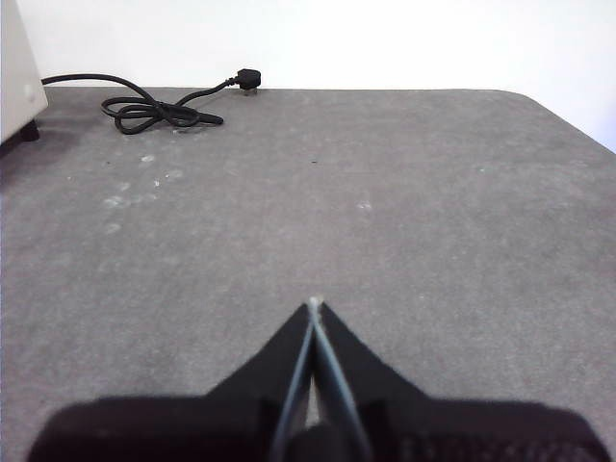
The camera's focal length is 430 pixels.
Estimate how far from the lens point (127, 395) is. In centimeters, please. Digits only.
23.7
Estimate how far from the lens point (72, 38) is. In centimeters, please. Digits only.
66.4
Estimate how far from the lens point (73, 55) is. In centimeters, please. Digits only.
67.8
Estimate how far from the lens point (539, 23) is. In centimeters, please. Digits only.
66.9
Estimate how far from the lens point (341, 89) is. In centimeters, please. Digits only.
72.5
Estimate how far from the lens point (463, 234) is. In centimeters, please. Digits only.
37.6
